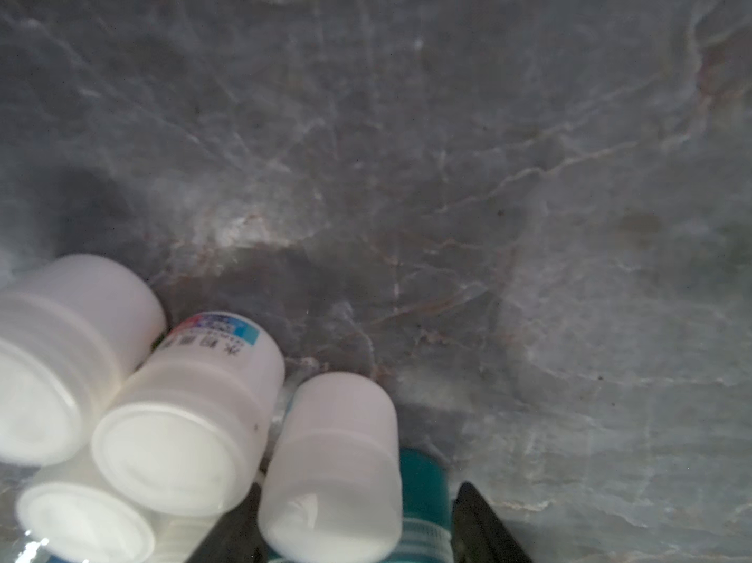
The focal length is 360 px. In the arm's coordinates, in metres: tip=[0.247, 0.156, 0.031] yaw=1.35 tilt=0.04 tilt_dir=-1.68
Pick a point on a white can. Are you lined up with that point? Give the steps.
White can: pixel (179, 437)
Spot straight below the gripper: (356, 508)
Offset right in the image ≈ -0.037 m
Offset up in the image ≈ 0.032 m
Image right, in the arm's axes = (cos(yaw), sin(yaw)) = (cos(1.35), sin(1.35)) = (0.219, 0.976)
Image up, in the arm's axes = (-sin(yaw), cos(yaw)) = (-0.976, 0.219)
Move = offset right * image right + offset up * image up = -0.037 * (0.219, 0.976) + 0.032 * (-0.976, 0.219) = (-0.039, -0.029) m
Goal = tip + move = (0.247, 0.156) + (-0.039, -0.029) = (0.208, 0.127) m
Length of the move = sqrt((-0.039)^2 + (-0.029)^2) = 0.049 m
Lined up (within 0.02 m)? 0.049 >= 0.02, so no
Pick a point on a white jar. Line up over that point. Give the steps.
White jar: pixel (13, 373)
Spot straight below the gripper: (356, 508)
Offset right in the image ≈ -0.066 m
Offset up in the image ≈ 0.047 m
Image right, in the arm's axes = (cos(yaw), sin(yaw)) = (cos(1.35), sin(1.35)) = (0.219, 0.976)
Image up, in the arm's axes = (-sin(yaw), cos(yaw)) = (-0.976, 0.219)
Move = offset right * image right + offset up * image up = -0.066 * (0.219, 0.976) + 0.047 * (-0.976, 0.219) = (-0.060, -0.054) m
Goal = tip + move = (0.247, 0.156) + (-0.060, -0.054) = (0.187, 0.102) m
Length of the move = sqrt((-0.060)^2 + (-0.054)^2) = 0.081 m
Lined up before the move (within 0.02 m)? 0.081 >= 0.02, so no
